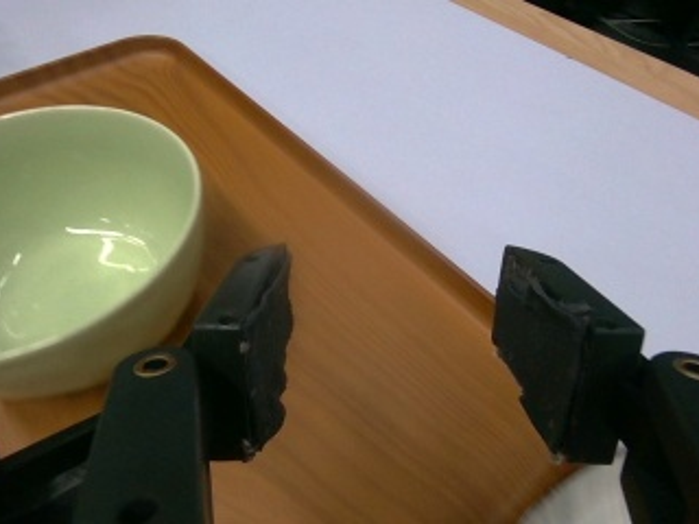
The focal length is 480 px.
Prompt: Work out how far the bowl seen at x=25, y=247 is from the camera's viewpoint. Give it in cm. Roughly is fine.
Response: Maybe 22 centimeters.

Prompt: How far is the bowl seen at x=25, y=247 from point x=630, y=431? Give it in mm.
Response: approx 242 millimeters

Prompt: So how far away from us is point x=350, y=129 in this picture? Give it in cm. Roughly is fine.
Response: About 30 centimeters from the camera.

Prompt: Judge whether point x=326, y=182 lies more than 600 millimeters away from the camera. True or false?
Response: False

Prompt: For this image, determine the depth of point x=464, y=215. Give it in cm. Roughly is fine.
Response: Roughly 26 centimeters.

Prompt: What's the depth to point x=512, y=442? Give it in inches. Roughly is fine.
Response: 7 inches.

